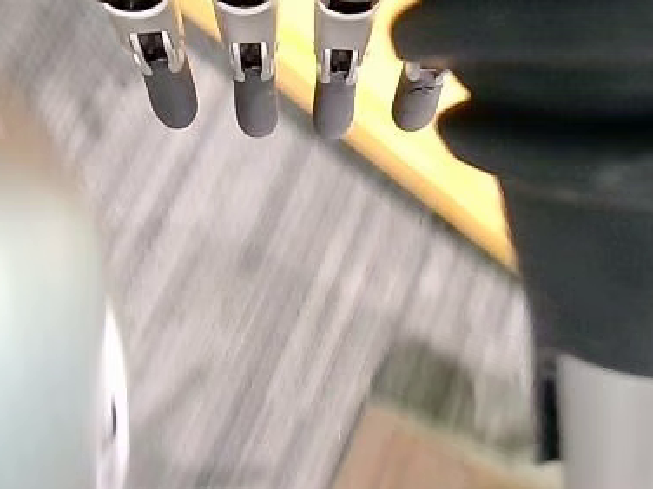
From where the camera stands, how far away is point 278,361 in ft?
1.998

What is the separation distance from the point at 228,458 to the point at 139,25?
1.795 ft

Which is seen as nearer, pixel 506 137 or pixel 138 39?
pixel 506 137

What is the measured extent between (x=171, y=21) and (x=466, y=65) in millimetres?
93

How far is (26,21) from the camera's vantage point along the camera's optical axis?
45.0 cm

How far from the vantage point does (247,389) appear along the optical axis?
1.942 ft

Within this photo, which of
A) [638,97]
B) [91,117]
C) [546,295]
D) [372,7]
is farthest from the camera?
[91,117]

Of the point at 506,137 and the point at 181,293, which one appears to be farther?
the point at 181,293

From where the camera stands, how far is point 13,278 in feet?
0.469

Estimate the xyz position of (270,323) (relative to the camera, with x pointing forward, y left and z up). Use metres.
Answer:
(0.598, 0.064, -0.089)

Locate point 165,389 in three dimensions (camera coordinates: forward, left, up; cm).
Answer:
(54.5, 16.5, -14.8)

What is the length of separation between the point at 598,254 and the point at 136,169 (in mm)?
503

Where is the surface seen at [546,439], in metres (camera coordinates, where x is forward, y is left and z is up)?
(0.091, -0.037, -0.033)

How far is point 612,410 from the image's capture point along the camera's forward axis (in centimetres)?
7.4

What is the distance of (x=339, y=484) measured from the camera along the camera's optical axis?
2.189ft

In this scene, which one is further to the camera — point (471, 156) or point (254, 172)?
point (254, 172)

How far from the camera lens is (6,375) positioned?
0.138 metres

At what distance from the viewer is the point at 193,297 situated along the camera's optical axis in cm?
55.1

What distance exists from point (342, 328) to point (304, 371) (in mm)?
69

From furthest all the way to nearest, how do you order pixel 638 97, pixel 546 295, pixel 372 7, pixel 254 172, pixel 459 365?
1. pixel 459 365
2. pixel 254 172
3. pixel 372 7
4. pixel 546 295
5. pixel 638 97

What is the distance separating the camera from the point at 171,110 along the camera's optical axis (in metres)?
0.165

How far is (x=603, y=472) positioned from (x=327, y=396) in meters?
0.588
